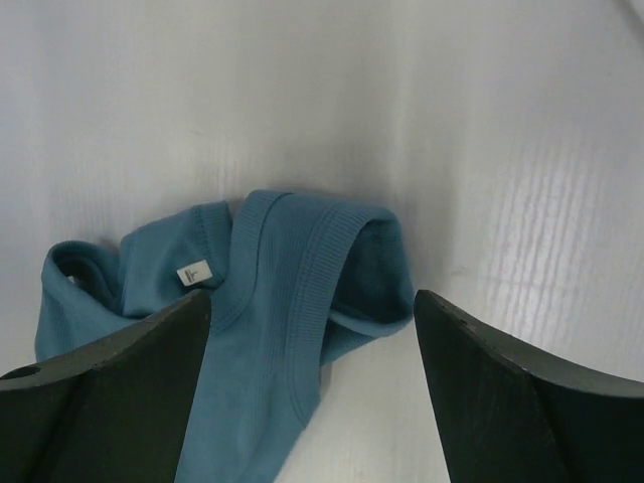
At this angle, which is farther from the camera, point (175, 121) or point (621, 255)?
point (175, 121)

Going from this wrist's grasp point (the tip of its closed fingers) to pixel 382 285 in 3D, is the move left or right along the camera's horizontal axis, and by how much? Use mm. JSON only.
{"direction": "right", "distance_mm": 34}

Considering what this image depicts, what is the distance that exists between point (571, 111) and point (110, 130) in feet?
0.83

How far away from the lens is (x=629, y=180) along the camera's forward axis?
17.4cm

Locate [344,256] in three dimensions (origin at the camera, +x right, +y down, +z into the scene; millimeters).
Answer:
(10, 5, 182)

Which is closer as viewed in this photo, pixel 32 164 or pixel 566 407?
pixel 566 407

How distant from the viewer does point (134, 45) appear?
22.7cm

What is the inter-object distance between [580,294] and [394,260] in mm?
91

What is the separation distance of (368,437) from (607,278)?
155 mm

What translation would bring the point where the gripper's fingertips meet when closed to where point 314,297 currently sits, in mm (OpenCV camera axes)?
(0, 5, 39)

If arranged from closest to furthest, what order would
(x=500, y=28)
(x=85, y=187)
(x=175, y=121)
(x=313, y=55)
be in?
1. (x=500, y=28)
2. (x=313, y=55)
3. (x=175, y=121)
4. (x=85, y=187)

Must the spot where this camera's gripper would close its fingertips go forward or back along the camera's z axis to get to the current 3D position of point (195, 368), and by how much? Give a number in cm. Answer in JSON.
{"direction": "back", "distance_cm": 2.0}

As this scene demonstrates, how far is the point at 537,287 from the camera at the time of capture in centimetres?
19.3

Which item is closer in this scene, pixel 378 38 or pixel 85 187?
pixel 378 38

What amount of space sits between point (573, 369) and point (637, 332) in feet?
0.47

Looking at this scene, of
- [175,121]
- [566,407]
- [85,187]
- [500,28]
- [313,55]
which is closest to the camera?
[566,407]

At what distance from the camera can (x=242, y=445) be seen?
9.32 inches

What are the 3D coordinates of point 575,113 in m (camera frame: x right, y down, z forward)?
(0.113, -0.059, 0.174)

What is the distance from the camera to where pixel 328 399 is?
0.24 m

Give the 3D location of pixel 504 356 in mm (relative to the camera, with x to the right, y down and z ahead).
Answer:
(40, 25, 87)

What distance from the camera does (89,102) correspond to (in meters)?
0.24

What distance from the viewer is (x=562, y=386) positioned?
66mm

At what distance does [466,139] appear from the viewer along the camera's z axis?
189 millimetres

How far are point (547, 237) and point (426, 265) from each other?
5.9 centimetres

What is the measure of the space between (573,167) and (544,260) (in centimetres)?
4.5

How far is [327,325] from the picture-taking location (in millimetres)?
201

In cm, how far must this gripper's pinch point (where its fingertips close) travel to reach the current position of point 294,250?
4.3
